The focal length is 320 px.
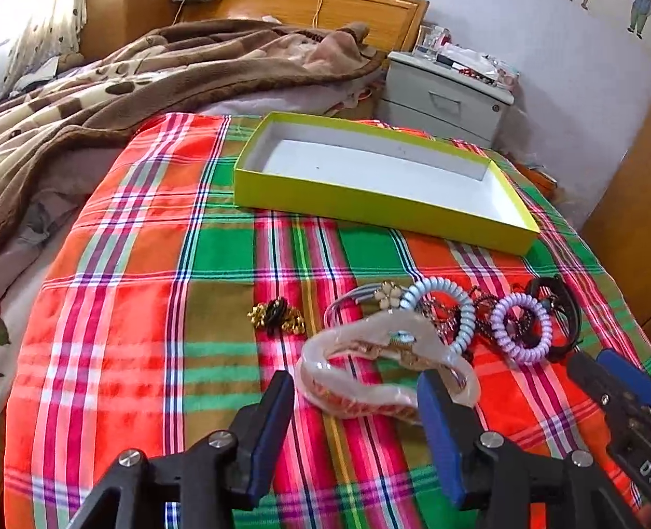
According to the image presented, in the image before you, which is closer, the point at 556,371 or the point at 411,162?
the point at 556,371

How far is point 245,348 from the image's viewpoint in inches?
6.59

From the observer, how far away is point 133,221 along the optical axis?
0.225 metres

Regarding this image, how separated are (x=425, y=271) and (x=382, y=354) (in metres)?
0.098

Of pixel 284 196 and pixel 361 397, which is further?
pixel 284 196

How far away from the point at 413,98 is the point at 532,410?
3.131 feet

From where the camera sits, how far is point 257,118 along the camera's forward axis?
397 millimetres

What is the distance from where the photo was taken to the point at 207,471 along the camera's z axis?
0.061m

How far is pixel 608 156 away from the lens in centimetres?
92.4

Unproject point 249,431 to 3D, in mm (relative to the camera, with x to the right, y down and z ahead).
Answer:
(-22, 46, 80)

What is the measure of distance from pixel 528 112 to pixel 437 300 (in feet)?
4.394

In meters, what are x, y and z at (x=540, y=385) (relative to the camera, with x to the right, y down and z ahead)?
(0.148, 0.081, 0.172)

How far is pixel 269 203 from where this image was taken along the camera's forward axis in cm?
25.0

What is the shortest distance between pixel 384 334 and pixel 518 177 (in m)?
0.426

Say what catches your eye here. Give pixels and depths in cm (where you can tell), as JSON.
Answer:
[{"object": "brown blanket", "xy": [72, 110]}, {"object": "pale blue coil tie", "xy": [449, 310]}, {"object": "small gold-black clip", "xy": [276, 316], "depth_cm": 17.6}, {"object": "lilac coil tie", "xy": [519, 327]}, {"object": "empty yellow-green box", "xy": [380, 197], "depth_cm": 23.9}]

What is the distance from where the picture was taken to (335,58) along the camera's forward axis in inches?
30.92

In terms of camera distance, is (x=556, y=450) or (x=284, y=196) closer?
(x=556, y=450)

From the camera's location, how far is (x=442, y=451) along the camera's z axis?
75 mm
